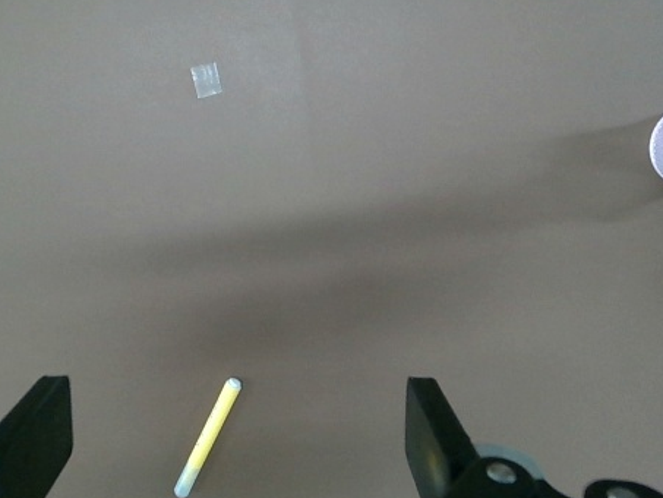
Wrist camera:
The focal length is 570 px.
Q: What would it take, sideways and vertically, for the arm to point at the small pale scrap seen at <207, 81>?
A: 5.5cm to the left, then 11.7cm up
Q: What's the distance between the gripper's fingertips and the yellow pen seen at <233, 387>?
A: 42.2cm
Q: How far forward until the jaws are level with the small pale scrap seen at <207, 81>?
A: 38.6cm
